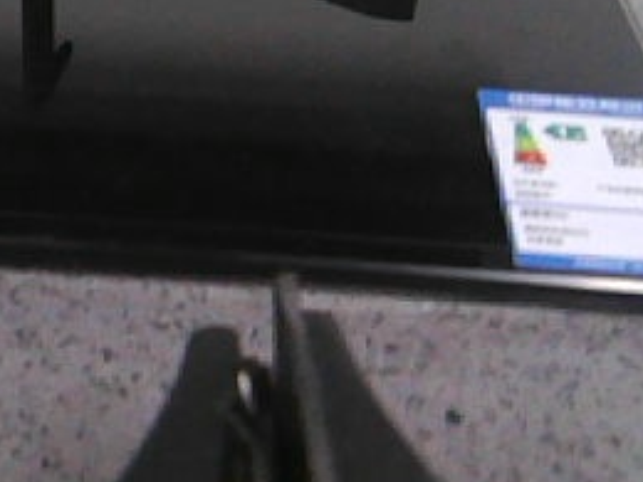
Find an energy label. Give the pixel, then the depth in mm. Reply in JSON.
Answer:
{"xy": [612, 181], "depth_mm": 262}

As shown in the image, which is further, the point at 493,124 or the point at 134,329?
the point at 493,124

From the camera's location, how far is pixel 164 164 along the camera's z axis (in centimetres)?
25.3

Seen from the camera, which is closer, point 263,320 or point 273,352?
point 273,352

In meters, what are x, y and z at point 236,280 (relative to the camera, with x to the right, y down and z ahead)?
(-0.016, 0.007, 0.233)

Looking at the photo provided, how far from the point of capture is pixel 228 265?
9.13 inches

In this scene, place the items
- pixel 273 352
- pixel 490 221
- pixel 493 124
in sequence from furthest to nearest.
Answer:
pixel 493 124, pixel 490 221, pixel 273 352

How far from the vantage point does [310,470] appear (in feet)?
0.289

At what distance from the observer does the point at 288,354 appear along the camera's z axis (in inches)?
4.16

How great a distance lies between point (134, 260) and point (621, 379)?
9.0 cm

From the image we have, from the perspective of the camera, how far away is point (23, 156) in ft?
0.820

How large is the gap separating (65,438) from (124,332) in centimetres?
2.6

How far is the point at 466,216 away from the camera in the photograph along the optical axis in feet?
0.809

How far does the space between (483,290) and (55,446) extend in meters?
0.084

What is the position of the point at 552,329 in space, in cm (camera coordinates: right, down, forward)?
(4.2, 1.6, 23.1)

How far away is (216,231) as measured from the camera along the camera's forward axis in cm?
23.7

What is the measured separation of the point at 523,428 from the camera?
210 mm

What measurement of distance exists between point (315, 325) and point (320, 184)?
0.140 m
